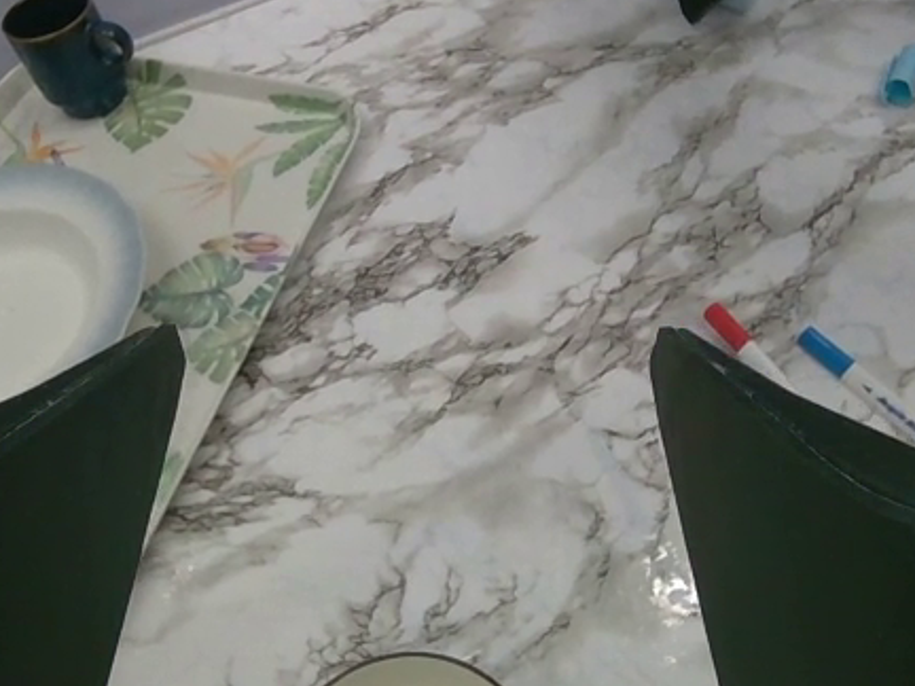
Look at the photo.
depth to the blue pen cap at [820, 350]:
45cm.
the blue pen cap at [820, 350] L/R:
Right.
